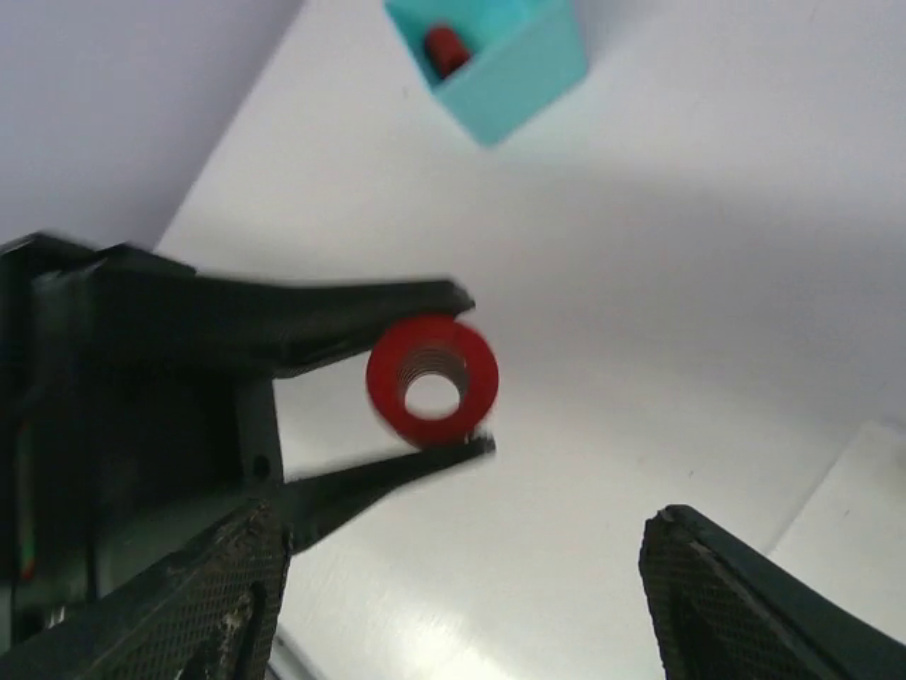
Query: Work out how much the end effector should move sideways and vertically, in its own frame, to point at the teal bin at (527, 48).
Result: The gripper should go 45 millimeters right and 84 millimeters up.
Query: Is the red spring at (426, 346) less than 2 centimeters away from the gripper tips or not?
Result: no
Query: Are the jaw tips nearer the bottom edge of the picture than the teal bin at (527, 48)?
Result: Yes.
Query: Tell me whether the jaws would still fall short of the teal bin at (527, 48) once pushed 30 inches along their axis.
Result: no
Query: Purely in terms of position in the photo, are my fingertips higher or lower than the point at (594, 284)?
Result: The fingertips are lower in the photo.
